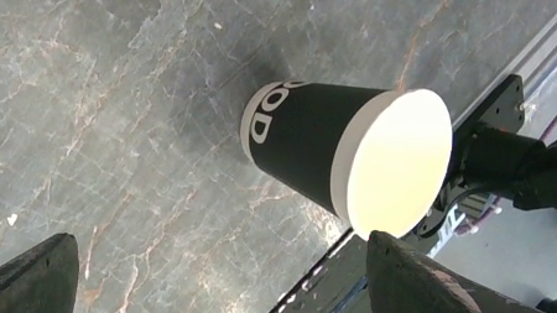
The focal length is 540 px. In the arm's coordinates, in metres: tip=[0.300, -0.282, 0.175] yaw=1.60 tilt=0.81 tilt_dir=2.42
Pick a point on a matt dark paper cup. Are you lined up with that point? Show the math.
Matt dark paper cup: pixel (350, 142)
Going straight down, the gripper lands at: (34, 130)
Error right in the image ≈ 0.128 m
Error up in the image ≈ -0.007 m
Image right, in the arm's axes = (cos(yaw), sin(yaw)) = (cos(1.60), sin(1.60)) = (-0.029, 1.000)
Image up, in the arm's axes = (-sin(yaw), cos(yaw)) = (-1.000, -0.029)
Move = error right × image right + error up × image up = 0.128 × (-0.029, 1.000) + (-0.007) × (-1.000, -0.029) = (0.003, 0.128) m
New position = tip + move = (0.300, -0.282) + (0.003, 0.128) = (0.303, -0.154) m
Distance to move = √(0.003² + 0.128²) = 0.128 m
Lined up (within 0.02 m)? 0.128 ≥ 0.02, so no
